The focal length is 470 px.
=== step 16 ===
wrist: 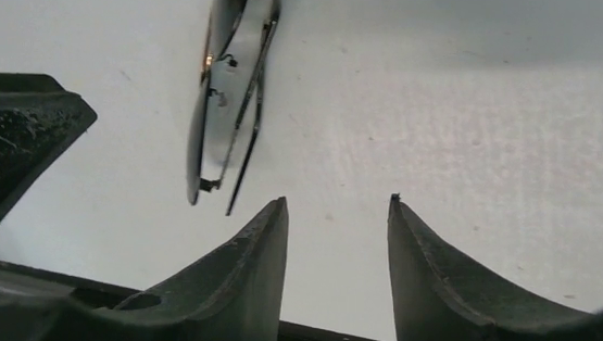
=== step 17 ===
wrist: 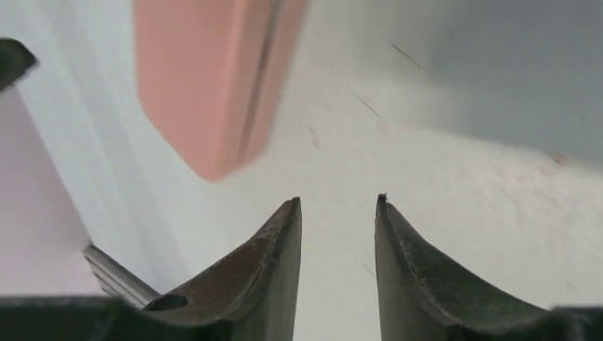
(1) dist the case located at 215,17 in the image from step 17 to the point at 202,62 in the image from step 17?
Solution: Measured in 3D, the distance from the case located at 215,17 in the image from step 17 to the point at 202,62 in the image from step 17 is 2.4 cm.
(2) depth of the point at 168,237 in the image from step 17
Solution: The point at 168,237 in the image from step 17 is at a depth of 41.4 cm.
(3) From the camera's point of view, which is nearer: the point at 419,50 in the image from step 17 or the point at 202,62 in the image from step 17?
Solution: Comparing the point at 419,50 in the image from step 17 and the point at 202,62 in the image from step 17, the smaller distance from the camera belongs to the point at 419,50 in the image from step 17.
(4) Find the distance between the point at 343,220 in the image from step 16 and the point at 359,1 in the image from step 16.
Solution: The distance from the point at 343,220 in the image from step 16 to the point at 359,1 in the image from step 16 is 11.1 cm.
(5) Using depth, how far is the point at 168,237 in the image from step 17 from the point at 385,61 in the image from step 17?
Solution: The segment joining the point at 168,237 in the image from step 17 and the point at 385,61 in the image from step 17 has a length of 30.5 cm.
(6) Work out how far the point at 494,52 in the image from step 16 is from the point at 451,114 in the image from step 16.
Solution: The 3D distance between the point at 494,52 in the image from step 16 and the point at 451,114 in the image from step 16 comes to 3.0 cm.
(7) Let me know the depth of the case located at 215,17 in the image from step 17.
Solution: The case located at 215,17 in the image from step 17 has a depth from the camera of 16.7 cm.
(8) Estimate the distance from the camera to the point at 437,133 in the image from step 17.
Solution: Seen from the camera, the point at 437,133 in the image from step 17 lies at a depth of 16.0 cm.
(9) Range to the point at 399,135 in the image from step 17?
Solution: The camera is separated from the point at 399,135 in the image from step 17 by 17.2 cm.
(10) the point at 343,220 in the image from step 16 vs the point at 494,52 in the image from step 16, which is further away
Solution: Of the point at 343,220 in the image from step 16 and the point at 494,52 in the image from step 16, the camera is farther from the point at 343,220 in the image from step 16.
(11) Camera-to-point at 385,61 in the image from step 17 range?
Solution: The point at 385,61 in the image from step 17 lies at roughly 16.2 cm from the camera.
